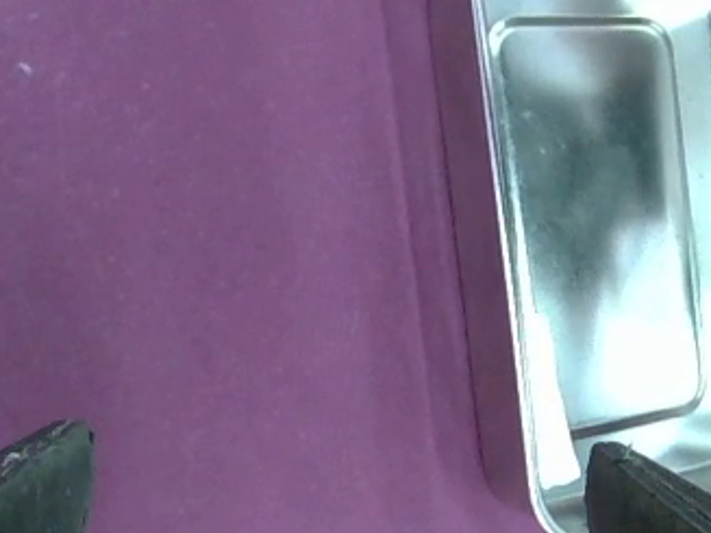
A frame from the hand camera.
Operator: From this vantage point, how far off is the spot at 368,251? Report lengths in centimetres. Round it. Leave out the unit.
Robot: 32
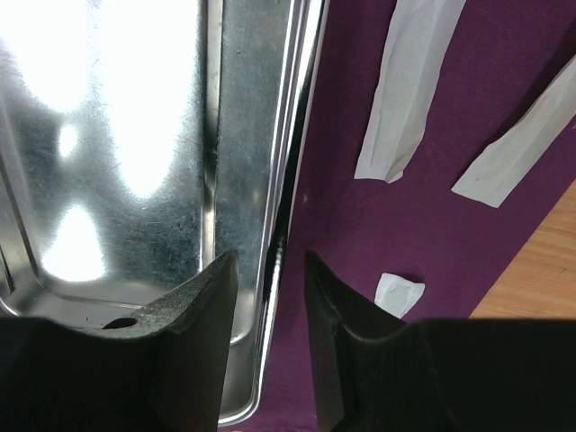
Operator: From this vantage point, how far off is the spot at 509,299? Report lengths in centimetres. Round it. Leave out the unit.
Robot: 19
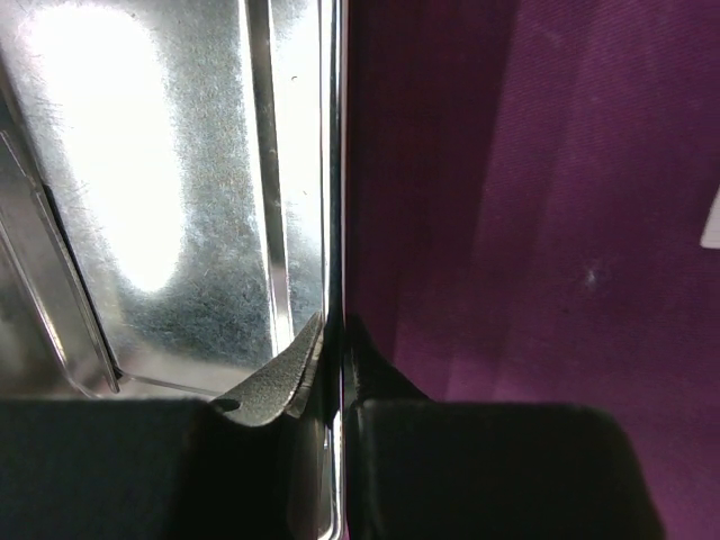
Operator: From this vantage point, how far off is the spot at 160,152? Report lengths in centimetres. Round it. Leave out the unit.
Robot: 15
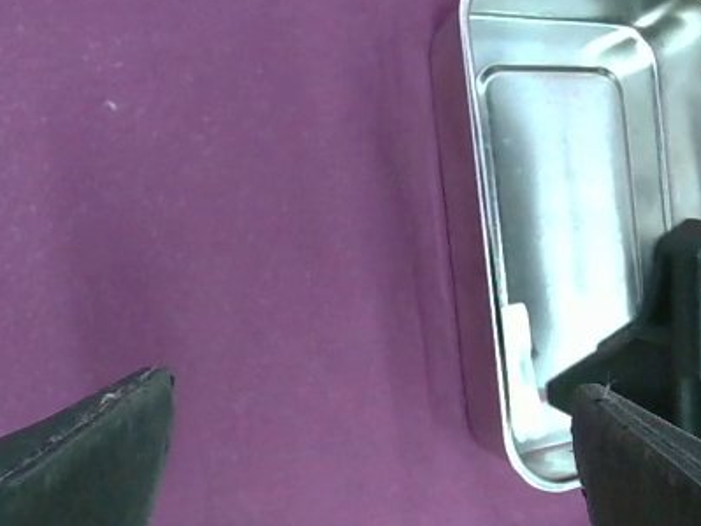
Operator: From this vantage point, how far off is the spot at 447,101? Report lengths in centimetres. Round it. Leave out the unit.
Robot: 33
